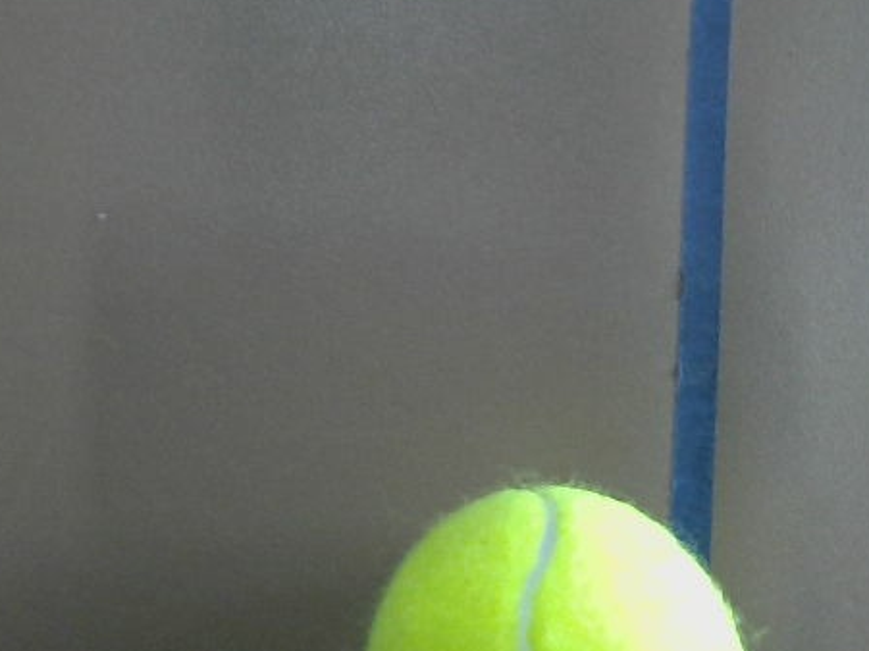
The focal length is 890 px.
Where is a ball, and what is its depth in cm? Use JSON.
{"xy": [548, 605], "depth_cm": 14.0}
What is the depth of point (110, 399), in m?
0.193
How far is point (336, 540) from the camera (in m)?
0.197
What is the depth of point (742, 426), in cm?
21.1
